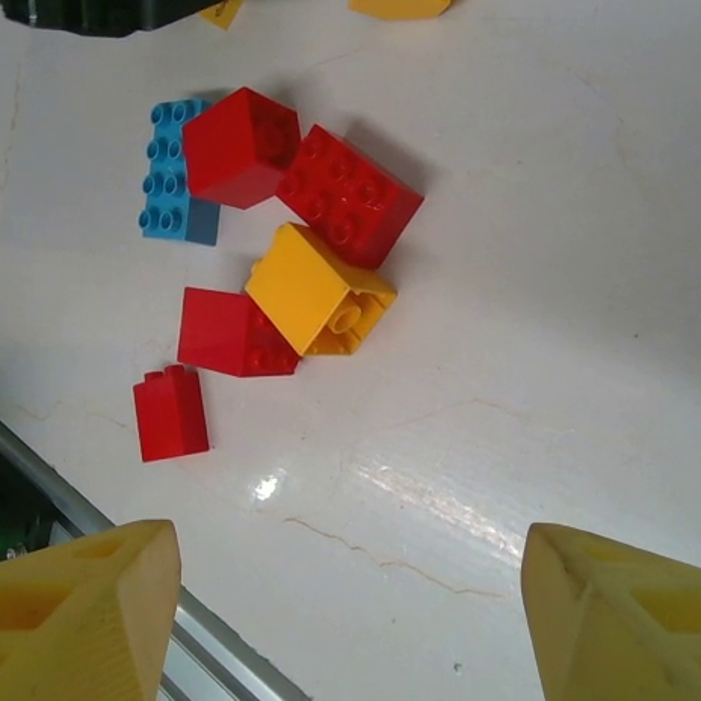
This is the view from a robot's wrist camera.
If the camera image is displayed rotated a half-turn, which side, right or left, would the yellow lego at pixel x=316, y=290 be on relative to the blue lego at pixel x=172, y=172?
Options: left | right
left
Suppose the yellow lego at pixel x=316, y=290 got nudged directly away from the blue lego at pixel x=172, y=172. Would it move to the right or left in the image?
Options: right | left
right
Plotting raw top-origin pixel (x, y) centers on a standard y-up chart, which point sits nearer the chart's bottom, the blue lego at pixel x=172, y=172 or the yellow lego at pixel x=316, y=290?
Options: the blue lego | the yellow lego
the blue lego
